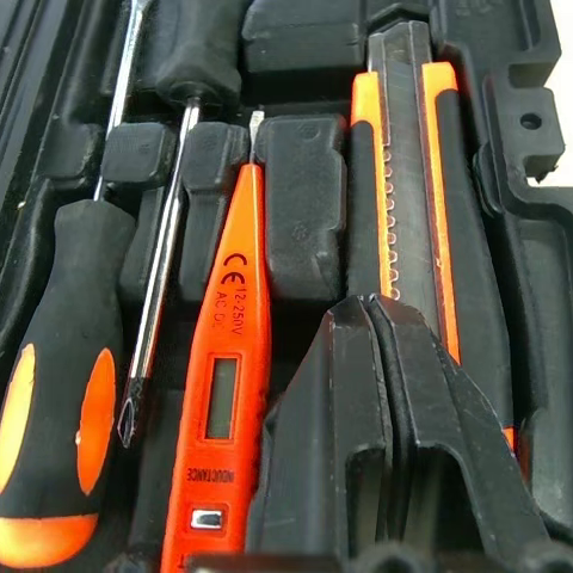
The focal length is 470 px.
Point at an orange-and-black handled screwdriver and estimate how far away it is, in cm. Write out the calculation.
Pixel: (50, 418)
Edges: (14, 366), (116, 380)
Span in the image = √((116 − 14)² + (380 − 366)²) = 103 px
Real span ≈ 2.2 cm
Distance = focal length × real span ÷ span in the image = 470 × 2.2 ÷ 103 = 10.0 cm
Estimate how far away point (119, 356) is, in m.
0.111
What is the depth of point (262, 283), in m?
0.109
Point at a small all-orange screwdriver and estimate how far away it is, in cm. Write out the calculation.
Pixel: (227, 394)
Edges: (190, 359), (268, 370)
Span in the image = √((268 − 190)² + (370 − 359)²) = 79 px
Real span ≈ 1.7 cm
Distance = focal length × real span ÷ span in the image = 470 × 1.7 ÷ 79 = 10.1 cm
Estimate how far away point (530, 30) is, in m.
0.124
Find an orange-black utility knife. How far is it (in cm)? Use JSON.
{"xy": [407, 178], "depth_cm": 11.6}
